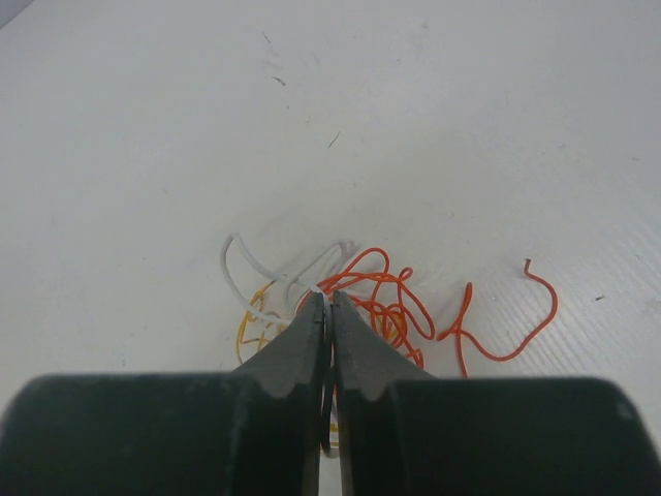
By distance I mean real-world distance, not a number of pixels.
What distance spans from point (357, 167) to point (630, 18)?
0.567 ft

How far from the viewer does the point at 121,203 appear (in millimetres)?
310

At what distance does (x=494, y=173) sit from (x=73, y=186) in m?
0.322

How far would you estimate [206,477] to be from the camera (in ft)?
0.098

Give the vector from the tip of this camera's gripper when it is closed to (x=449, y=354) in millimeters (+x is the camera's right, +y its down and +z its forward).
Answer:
(64, 36, 62)

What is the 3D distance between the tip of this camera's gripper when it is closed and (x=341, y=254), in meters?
0.096

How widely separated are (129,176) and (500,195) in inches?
10.60

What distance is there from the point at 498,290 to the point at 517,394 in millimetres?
194

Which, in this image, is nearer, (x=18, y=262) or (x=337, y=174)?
(x=337, y=174)

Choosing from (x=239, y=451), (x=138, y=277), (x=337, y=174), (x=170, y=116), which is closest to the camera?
(x=239, y=451)

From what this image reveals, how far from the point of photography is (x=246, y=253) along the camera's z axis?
26.4 cm

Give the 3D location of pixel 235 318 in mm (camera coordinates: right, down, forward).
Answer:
(-61, 41, 256)

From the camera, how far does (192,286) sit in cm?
27.1

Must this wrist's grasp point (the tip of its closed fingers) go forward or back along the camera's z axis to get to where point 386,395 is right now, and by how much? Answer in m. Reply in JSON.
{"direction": "back", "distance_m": 0.109}

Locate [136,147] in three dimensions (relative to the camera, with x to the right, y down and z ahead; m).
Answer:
(-0.155, -0.085, 0.319)

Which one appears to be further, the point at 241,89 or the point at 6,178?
the point at 6,178

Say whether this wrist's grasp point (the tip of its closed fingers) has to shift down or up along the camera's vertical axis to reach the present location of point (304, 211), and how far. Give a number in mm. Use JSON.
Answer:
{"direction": "up", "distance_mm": 45}

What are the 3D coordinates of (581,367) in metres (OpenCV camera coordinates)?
(0.120, 0.055, 0.192)

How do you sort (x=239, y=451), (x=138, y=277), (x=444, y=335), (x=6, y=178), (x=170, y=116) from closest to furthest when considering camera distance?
1. (x=239, y=451)
2. (x=444, y=335)
3. (x=138, y=277)
4. (x=170, y=116)
5. (x=6, y=178)

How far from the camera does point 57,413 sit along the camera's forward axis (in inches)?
1.25

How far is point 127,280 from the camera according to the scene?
0.950ft

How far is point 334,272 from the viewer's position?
9.55 inches

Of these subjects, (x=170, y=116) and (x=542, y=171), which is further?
(x=170, y=116)

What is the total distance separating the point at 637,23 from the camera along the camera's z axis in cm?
22.3

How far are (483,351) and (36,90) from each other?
1.462 ft

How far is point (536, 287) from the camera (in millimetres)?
207

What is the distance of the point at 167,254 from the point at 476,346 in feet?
0.692
